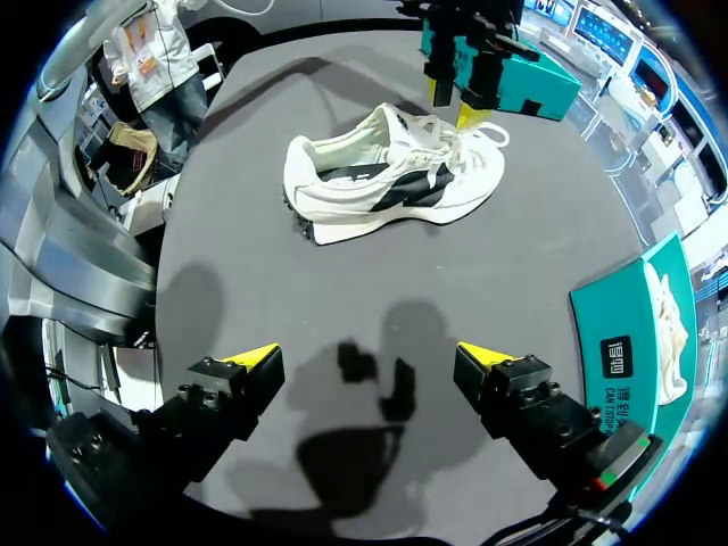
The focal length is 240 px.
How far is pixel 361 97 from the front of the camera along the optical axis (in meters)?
0.403

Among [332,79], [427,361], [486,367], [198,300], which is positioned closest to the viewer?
[486,367]

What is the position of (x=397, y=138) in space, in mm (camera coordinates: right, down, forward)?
(29, -127, 224)

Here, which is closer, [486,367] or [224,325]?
[486,367]

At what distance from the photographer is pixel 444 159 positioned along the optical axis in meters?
0.234

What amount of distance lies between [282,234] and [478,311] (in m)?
0.260

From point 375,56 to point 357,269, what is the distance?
62.0 cm

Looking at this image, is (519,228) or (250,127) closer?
(519,228)

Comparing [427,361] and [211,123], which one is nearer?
[427,361]

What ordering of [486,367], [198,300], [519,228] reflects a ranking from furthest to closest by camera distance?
[519,228], [198,300], [486,367]

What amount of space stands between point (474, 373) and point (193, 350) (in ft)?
1.066

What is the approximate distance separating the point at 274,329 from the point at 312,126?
0.337m

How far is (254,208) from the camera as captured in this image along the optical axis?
314mm

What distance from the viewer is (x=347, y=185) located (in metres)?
0.219

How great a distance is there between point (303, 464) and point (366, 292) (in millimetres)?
224

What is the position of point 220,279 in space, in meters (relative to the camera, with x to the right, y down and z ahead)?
(-0.198, 0.023, 0.277)

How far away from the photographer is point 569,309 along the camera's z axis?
25.0 centimetres

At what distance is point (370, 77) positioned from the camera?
43.7 cm

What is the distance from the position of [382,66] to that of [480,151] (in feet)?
1.385

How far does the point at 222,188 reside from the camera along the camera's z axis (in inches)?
13.02

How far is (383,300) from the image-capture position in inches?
10.47

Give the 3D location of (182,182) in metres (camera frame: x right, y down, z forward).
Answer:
(-0.359, -0.152, 0.344)

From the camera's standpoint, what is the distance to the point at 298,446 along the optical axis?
20.5 centimetres
